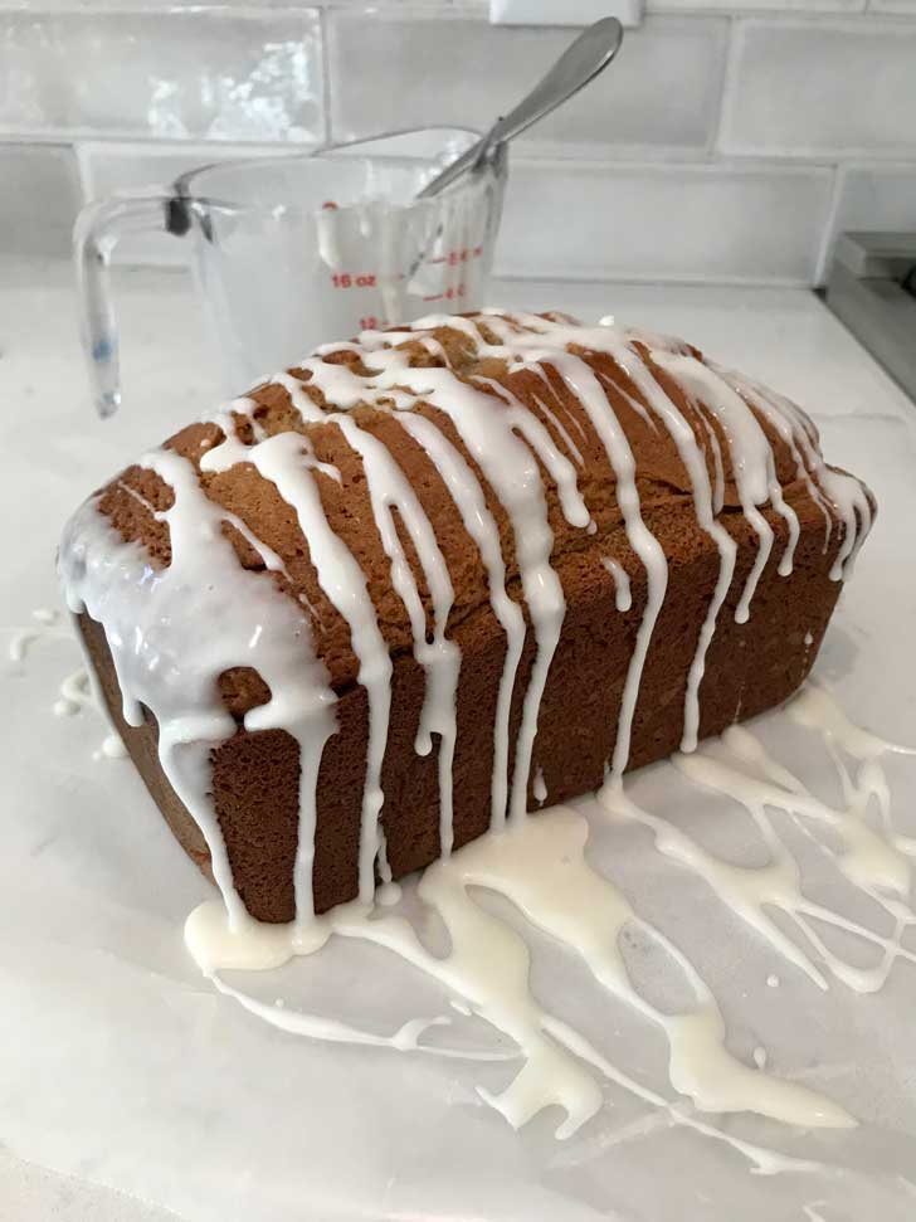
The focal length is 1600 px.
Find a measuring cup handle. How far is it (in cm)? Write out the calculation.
Position in the image: (98, 281)
Edge pixels: (98, 412), (131, 195)
Size in pixels = sqrt((131 - 98)^2 + (412 - 195)^2) = 219 px
Actual size ≈ 8.2 cm
Distance from the camera = focal length * actual size / size in pixels = 1600 * 8.2 / 219 = 59.9 cm
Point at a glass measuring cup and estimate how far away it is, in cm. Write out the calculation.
Position in the image: (305, 249)
Edge pixels: (82, 298), (501, 204)
Size in pixels = sqrt((501 - 82)^2 + (298 - 204)^2) = 429 px
Actual size ≈ 16.5 cm
Distance from the camera = focal length * actual size / size in pixels = 1600 * 16.5 / 429 = 61.5 cm
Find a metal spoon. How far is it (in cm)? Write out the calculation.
Position in the image: (541, 97)
Edge pixels: (418, 198), (622, 27)
Size in pixels = sqrt((622 - 418)^2 + (198 - 27)^2) = 266 px
Actual size ≈ 10.3 cm
Distance from the camera = focal length * actual size / size in pixels = 1600 * 10.3 / 266 = 62.0 cm
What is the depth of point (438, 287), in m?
0.63
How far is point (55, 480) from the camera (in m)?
0.62
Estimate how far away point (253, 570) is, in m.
0.43
